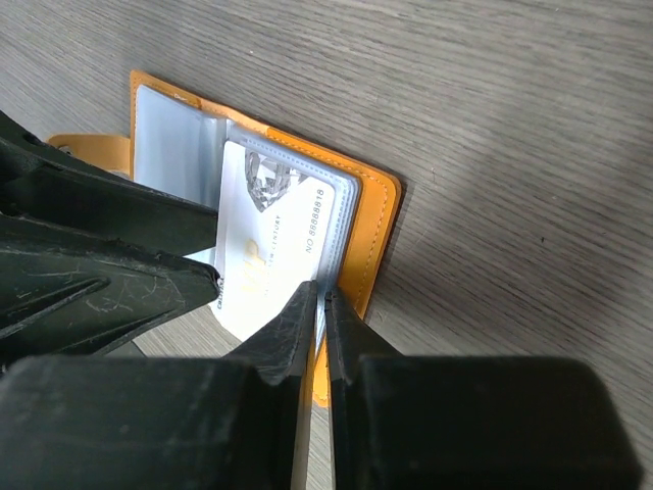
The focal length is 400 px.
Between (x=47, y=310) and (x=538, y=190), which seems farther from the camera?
(x=47, y=310)

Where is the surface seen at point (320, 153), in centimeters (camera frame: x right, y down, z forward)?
(-0.2, -3.2, 14.0)

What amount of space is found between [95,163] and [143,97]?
53 mm

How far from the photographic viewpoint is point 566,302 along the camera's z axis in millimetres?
106

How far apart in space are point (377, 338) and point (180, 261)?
79 millimetres

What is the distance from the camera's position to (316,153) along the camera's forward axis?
140 mm

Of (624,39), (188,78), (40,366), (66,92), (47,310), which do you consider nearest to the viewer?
(40,366)

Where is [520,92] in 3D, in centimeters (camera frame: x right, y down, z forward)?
(4.9, -3.9, 10.0)

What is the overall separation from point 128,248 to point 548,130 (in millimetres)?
129

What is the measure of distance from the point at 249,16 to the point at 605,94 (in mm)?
122

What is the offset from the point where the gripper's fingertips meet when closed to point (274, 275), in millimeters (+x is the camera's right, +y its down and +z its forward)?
(-18, -6, 10)

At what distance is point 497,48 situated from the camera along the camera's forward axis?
0.332 ft

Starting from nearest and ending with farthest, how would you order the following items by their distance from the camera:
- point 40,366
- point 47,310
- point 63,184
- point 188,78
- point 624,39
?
1. point 40,366
2. point 624,39
3. point 47,310
4. point 63,184
5. point 188,78

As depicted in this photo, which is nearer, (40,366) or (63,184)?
(40,366)

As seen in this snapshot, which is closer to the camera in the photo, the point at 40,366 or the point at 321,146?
the point at 40,366

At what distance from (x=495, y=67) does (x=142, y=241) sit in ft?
0.479

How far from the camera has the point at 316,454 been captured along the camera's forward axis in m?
0.192

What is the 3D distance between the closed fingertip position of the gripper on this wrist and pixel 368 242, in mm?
28

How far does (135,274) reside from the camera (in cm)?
13.1

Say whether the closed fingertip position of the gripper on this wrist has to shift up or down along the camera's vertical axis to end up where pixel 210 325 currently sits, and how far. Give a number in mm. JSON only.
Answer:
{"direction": "down", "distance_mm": 27}

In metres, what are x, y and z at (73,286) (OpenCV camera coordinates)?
(-0.082, 0.013, 0.127)

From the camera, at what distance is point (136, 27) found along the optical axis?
0.641ft

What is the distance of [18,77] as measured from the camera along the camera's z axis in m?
0.307

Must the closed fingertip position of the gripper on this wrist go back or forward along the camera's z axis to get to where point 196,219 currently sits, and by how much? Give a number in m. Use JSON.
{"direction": "forward", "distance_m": 0.021}

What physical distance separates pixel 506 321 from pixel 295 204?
0.079 meters

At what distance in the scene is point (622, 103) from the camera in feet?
0.290

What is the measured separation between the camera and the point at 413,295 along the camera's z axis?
135 mm
